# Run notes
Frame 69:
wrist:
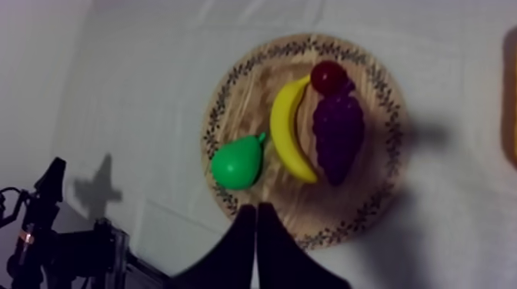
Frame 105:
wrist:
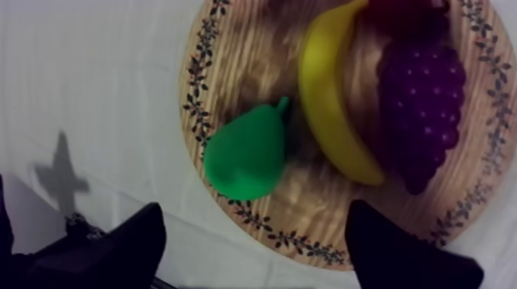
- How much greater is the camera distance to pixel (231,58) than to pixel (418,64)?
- approx. 0.095 meters
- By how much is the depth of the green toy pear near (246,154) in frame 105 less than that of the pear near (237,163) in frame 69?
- 0.168 meters
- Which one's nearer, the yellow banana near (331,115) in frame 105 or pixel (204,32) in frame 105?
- the yellow banana near (331,115) in frame 105
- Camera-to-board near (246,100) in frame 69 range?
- approx. 0.457 meters
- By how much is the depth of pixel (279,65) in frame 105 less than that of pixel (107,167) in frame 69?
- 0.334 meters
